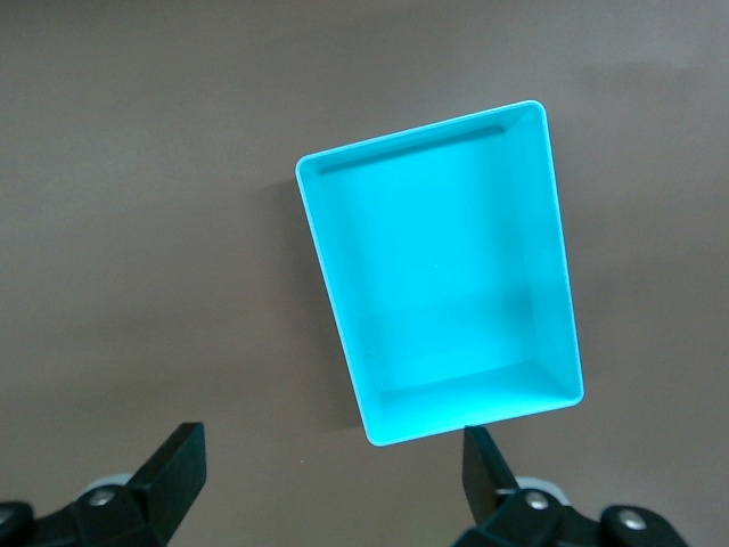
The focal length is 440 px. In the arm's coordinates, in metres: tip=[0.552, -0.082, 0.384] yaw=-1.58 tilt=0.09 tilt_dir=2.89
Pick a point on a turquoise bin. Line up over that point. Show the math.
Turquoise bin: pixel (434, 219)
Where the gripper would land: (361, 260)
Gap right in the image: about 0.088 m
Gap up in the image: about 0.049 m
Image right, in the arm's axes = (cos(yaw), sin(yaw)) = (cos(-1.58), sin(-1.58)) = (-0.009, -1.000)
Image up, in the arm's axes = (-sin(yaw), cos(yaw)) = (1.000, -0.009)
Move = gap right * image right + gap up * image up = 0.088 * (-0.009, -1.000) + 0.049 * (1.000, -0.009) = (0.048, -0.088) m
Target = tip + move = (0.552, -0.082) + (0.048, -0.088) = (0.600, -0.170) m
Distance to move = sqrt(0.048^2 + (-0.088)^2) = 0.100 m
Lined up to begin with (within 0.02 m)? 0.100 >= 0.02, so no
